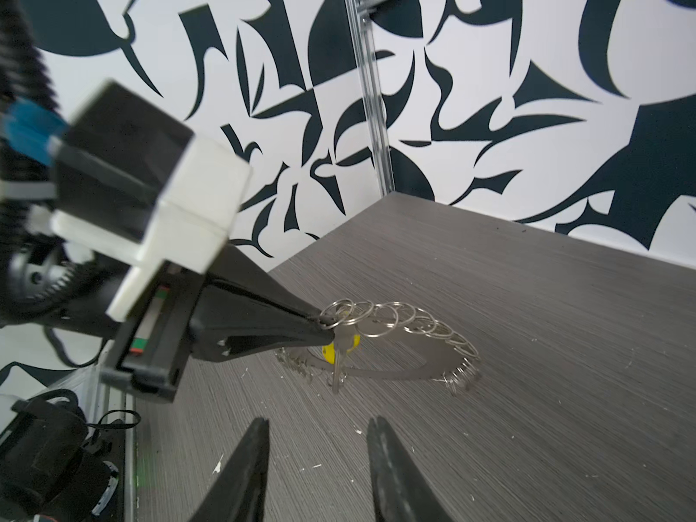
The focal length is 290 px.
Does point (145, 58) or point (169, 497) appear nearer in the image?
point (169, 497)

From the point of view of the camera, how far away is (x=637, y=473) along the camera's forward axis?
0.270 meters

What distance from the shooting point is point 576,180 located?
50.4cm

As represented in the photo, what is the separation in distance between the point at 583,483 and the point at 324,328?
28.0cm

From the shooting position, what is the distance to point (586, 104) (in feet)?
1.483

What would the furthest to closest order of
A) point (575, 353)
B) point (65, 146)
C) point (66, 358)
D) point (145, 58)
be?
point (66, 358) > point (145, 58) > point (575, 353) > point (65, 146)

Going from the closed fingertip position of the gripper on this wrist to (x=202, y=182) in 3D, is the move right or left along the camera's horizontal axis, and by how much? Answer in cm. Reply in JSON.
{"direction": "left", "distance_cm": 3.2}

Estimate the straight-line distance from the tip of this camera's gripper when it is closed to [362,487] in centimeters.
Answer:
26.5

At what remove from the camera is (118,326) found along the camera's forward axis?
139 mm

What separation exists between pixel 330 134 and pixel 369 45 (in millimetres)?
199

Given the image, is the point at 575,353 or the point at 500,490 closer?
the point at 500,490

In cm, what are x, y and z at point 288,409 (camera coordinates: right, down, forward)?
(-8.2, 18.6, 38.1)

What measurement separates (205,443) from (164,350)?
332mm

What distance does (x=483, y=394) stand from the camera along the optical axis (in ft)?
1.136

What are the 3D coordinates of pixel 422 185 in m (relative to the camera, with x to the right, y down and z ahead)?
(0.186, -0.180, 0.774)

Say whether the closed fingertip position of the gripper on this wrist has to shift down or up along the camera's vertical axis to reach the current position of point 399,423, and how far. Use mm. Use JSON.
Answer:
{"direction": "down", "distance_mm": 123}

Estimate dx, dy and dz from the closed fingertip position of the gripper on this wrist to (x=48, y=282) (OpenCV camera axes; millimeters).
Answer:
(-135, -42, 35)

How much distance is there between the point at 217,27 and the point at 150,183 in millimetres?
624

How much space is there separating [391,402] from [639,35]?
506 millimetres

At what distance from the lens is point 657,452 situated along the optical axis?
0.279m

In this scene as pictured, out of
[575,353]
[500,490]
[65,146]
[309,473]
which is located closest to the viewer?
[65,146]

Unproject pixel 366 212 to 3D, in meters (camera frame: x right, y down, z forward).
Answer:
(0.042, -0.115, 0.761)

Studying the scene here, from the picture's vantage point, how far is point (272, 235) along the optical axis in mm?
715

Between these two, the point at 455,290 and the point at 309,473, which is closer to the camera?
the point at 309,473

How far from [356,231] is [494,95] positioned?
35.3cm

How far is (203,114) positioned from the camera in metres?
0.551

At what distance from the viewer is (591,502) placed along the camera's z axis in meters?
0.261
